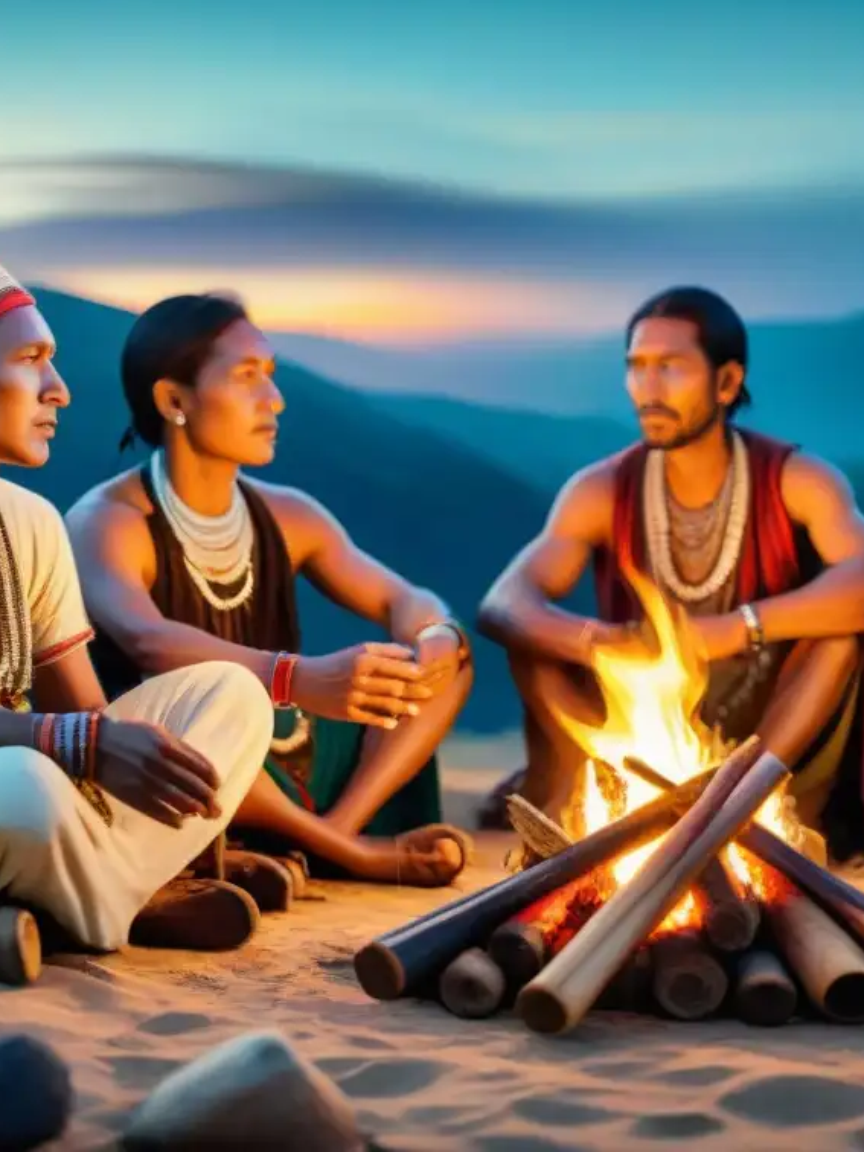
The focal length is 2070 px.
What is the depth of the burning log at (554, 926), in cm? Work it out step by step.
Edges: (500, 967), (600, 870)
Real size ≈ 30.1 cm
Size in the image = √((600 - 500)² + (967 - 870)²) = 139 px
Distance = focal length × real size / size in the image = 2070 × 30.1 / 139 = 448.3 cm
